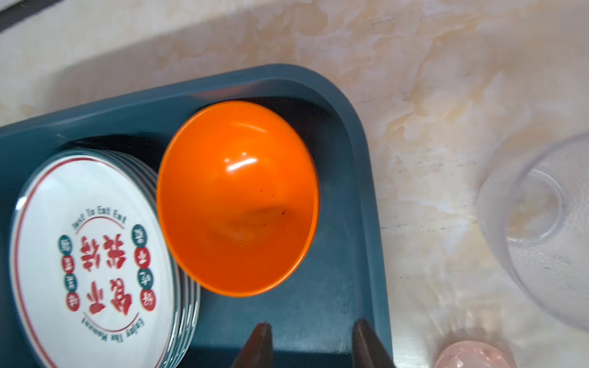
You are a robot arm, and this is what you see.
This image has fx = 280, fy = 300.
How far away does the spot at pixel (36, 163) sit from the point where this was shot (centimeters)?
26.9 cm
Depth-wise, the spot at pixel (413, 34) or the spot at pixel (305, 279): which comes first?
the spot at pixel (413, 34)
What distance separates the orange bowl at (237, 200) from the camera (centimeters)?
20.4 cm
delta depth the spot at pixel (197, 293) vs the spot at pixel (214, 287) (centimeters)?
4.2 cm
